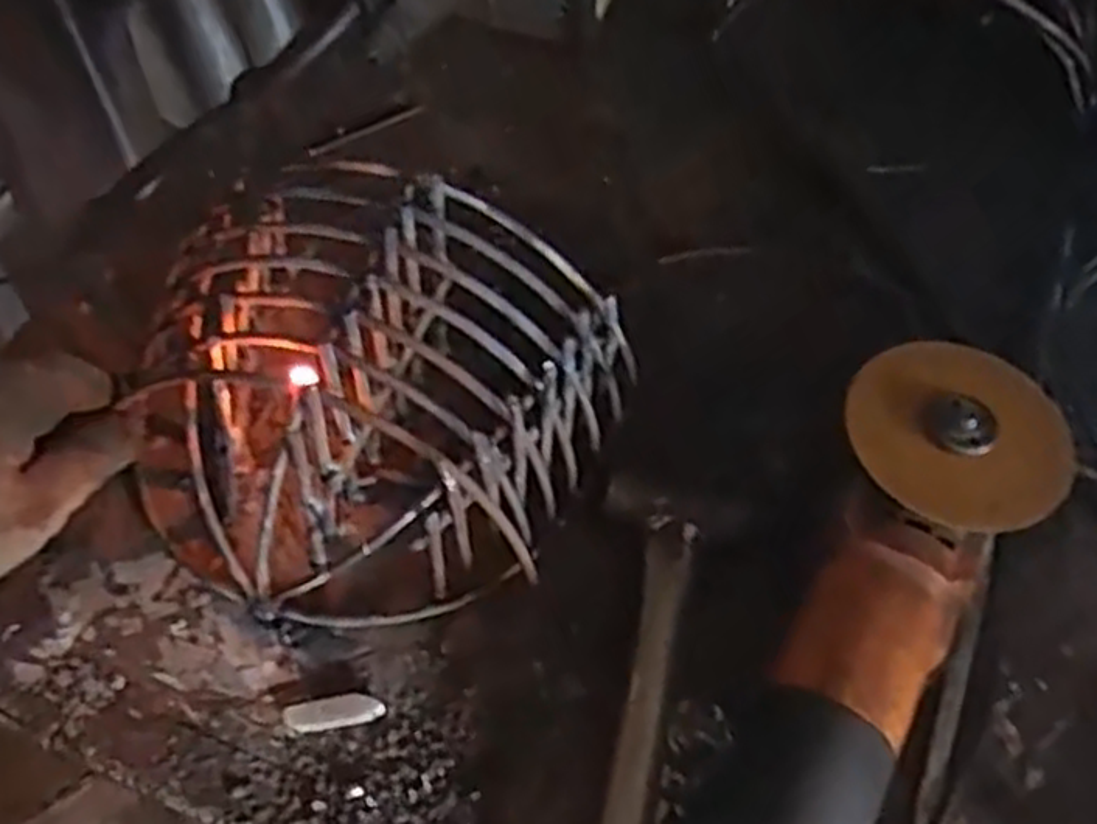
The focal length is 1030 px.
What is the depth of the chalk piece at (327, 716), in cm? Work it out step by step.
Edge pixels: (283, 723), (384, 703)
True size ~ 4.4 cm
Size in the image = sqrt((384 - 283)**2 + (723 - 703)**2) = 103 px
Distance from the camera = focal length * true size / size in the image = 1030 * 4.4 / 103 = 44.0 cm
